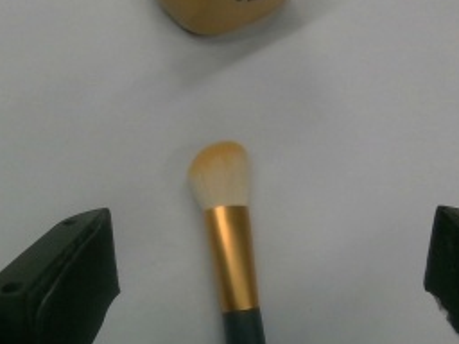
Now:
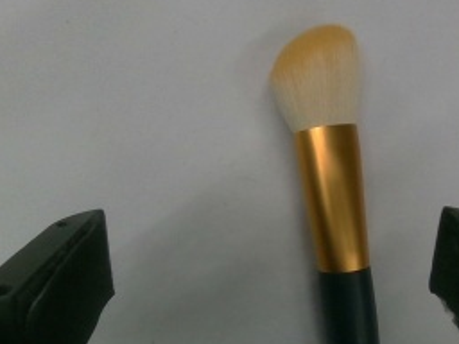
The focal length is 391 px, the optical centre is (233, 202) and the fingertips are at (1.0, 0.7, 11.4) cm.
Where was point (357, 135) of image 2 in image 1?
[248, 214]
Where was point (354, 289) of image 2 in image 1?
[248, 325]
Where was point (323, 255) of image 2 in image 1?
[225, 298]
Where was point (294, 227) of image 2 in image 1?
[204, 281]
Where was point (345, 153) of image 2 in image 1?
[240, 226]
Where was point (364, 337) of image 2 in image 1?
out of view
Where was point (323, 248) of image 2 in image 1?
[225, 293]
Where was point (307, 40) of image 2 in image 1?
[212, 149]
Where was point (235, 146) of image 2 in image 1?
[162, 220]
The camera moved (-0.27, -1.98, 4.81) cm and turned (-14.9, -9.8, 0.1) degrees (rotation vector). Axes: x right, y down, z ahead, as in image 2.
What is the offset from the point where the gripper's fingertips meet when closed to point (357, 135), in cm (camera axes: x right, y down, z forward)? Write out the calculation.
Match in image 1: (248, 214)
Lens distortion: small
With the camera's turn undone = (248, 214) rotated by (14.9, 9.8, -0.1) degrees = (318, 109)
Disparity in x = 318 − 357 = -39 px
Pixels from centre = 318 − 233 = 85 px
Depth = (focal length × move right − pixels from centre × move ahead) ÷ disparity = (391 × (-0.27) − 85 × 4.81) ÷ (-39) = (-105.57 − 408.85) ÷ (-39) = -514.42 ÷ (-39) = 13.2 cm
Right of the camera = (x − centre x) × depth ÷ focal length = (357 − 233) × 13.2 ÷ 391 = 4.2 cm
Down from the camera = (y − centre y) × depth ÷ focal length = (135 − 202) × 13.2 ÷ 391 = -2.3 cm
From the fingertips = (right, down, depth) − fingertips = (4.2, -2.3, 13.2) − (1.0, 0.7, 11.4) = (3.2, -3.0, 1.8) cm
Is that point where the fingertips would close? no
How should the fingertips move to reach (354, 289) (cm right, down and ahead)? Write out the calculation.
Match in image 1: (248, 325)
Lens distortion: small
With the camera's turn undone = (248, 325) rotated by (14.9, 9.8, -0.1) degrees = (314, 221)
Disparity in y = 221 − 289 = -68 px
Pixels from centre = 221 − 202 = 19 px
Depth = (focal length × move down − pixels from centre × move ahead) ÷ disparity = (391 × (-1.98) − 19 × 4.81) ÷ (-68) = (-774.18 − 91.39) ÷ (-68) = -865.57 ÷ (-68) = 12.7 cm
Right of the camera = (x − centre x) × depth ÷ focal length = (354 − 233) × 12.7 ÷ 391 = 3.9 cm
Down from the camera = (y − centre y) × depth ÷ focal length = (289 − 202) × 12.7 ÷ 391 = 2.8 cm
From the fingertips = (right, down, depth) − fingertips = (3.9, 2.8, 12.7) − (1.0, 0.7, 11.4) = (2.9, 2.1, 1.3) cm
Is that point where the fingertips would close? no
